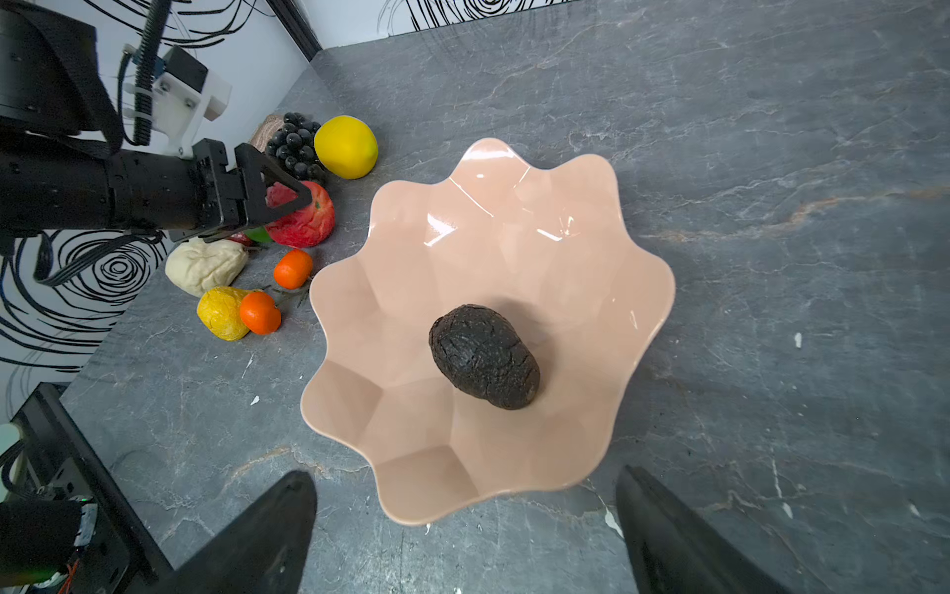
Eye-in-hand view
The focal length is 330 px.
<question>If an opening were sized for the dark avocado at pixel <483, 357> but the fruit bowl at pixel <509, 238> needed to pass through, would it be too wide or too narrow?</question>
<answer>Too narrow.</answer>
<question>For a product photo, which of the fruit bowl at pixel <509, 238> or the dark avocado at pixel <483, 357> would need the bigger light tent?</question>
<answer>The fruit bowl.</answer>
